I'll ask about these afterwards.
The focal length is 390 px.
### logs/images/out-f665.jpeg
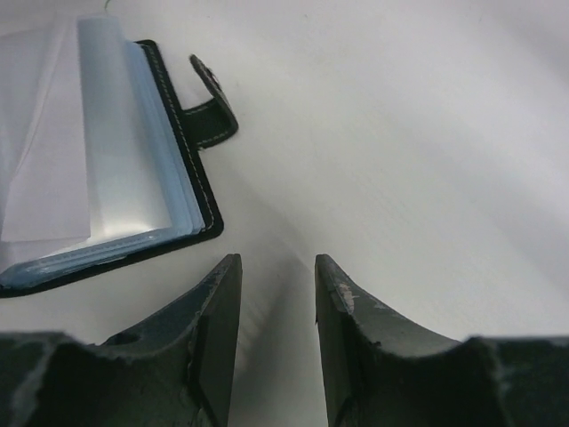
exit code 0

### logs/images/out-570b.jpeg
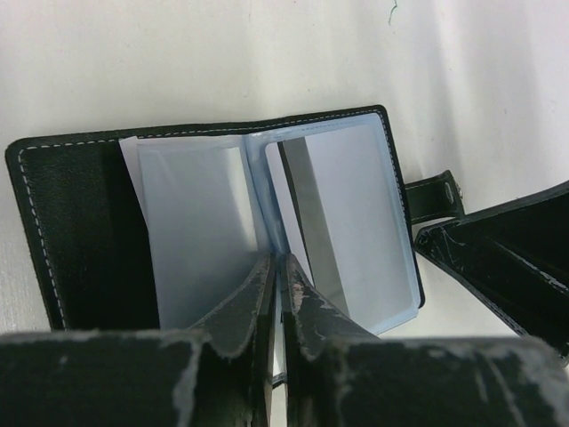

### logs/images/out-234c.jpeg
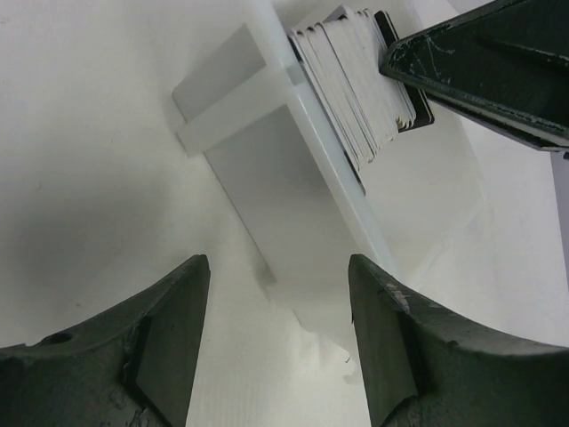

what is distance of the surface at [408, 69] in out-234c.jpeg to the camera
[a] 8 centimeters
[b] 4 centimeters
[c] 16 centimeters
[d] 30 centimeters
c
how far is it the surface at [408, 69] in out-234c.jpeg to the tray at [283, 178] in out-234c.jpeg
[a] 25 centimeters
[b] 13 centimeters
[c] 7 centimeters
c
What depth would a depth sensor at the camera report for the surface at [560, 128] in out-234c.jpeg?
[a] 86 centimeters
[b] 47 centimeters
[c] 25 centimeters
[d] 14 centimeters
d
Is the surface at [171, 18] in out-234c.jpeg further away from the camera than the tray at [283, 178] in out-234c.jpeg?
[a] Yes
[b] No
a
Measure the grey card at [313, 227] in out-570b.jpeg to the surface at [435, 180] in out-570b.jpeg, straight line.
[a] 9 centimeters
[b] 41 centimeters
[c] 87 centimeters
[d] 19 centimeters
a
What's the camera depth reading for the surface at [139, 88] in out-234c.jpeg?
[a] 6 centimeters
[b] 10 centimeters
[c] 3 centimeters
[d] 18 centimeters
d
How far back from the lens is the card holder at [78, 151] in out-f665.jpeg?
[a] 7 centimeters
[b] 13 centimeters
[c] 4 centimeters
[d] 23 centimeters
b
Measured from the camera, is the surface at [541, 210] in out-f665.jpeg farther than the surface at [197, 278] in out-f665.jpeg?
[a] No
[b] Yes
b
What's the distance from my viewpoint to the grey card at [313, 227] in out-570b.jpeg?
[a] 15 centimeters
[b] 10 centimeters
a
